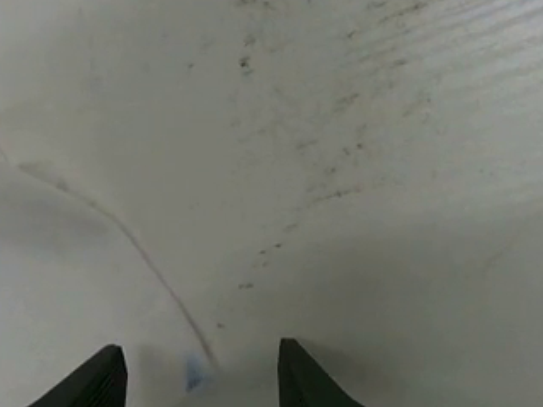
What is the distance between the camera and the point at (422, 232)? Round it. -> 0.14 metres
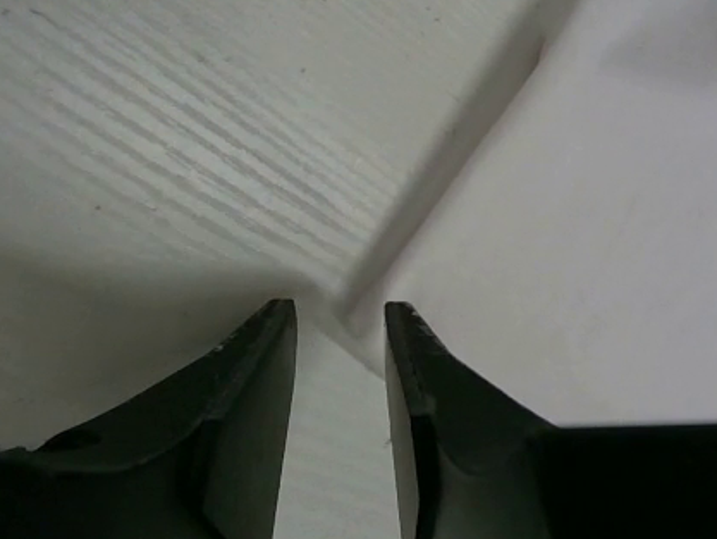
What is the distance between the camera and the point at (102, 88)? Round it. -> 0.12 metres
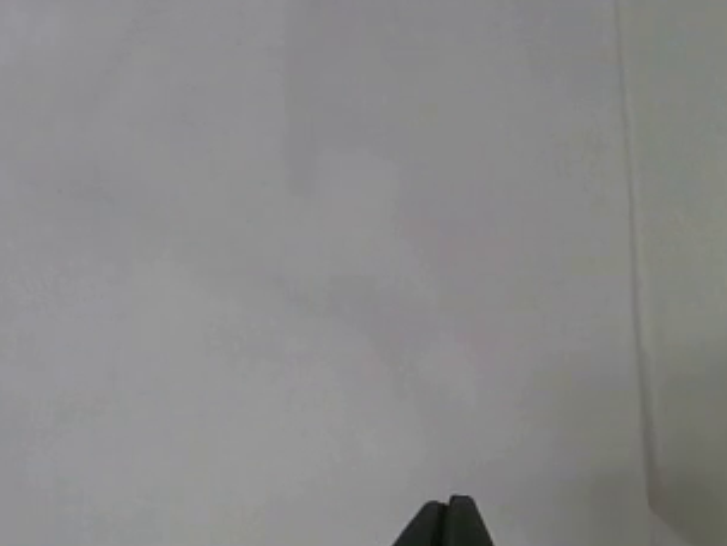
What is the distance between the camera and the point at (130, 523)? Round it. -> 0.30 metres
